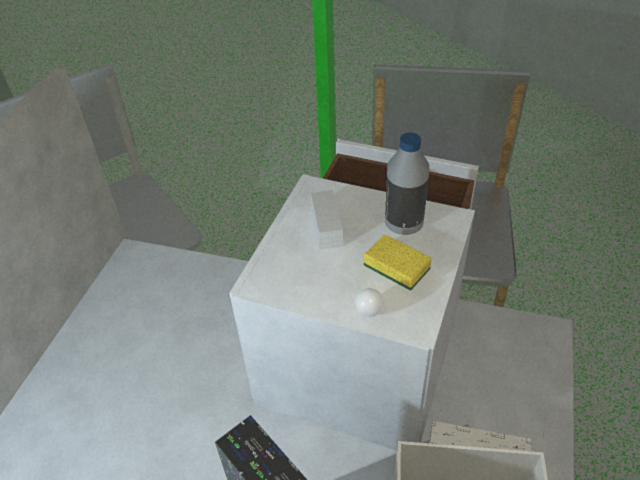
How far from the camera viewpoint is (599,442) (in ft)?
5.952

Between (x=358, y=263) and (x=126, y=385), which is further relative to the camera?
(x=126, y=385)

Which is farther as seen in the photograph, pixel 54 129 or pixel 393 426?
pixel 54 129

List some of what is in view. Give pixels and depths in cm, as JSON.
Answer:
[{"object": "bottle", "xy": [407, 187], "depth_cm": 91.2}, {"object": "sponge", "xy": [397, 262], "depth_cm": 90.5}]

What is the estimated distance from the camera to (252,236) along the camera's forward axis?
8.135ft

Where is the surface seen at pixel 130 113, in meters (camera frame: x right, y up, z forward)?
(-0.959, 0.640, 3.144)

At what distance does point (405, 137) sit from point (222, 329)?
0.576 meters

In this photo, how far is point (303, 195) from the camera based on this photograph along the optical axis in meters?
1.057

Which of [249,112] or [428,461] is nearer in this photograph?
[428,461]

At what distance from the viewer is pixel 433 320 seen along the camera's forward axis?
0.859 meters

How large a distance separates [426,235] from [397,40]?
284.9cm

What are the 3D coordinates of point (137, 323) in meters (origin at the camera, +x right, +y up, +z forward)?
(-0.371, -0.170, 1.263)

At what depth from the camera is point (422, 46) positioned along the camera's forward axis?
3.513 metres

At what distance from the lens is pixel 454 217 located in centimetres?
100.4

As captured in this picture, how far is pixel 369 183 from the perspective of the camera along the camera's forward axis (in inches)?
47.75

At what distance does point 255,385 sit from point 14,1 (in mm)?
4089

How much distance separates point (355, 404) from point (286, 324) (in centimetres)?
19.5

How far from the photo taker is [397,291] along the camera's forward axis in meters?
0.899
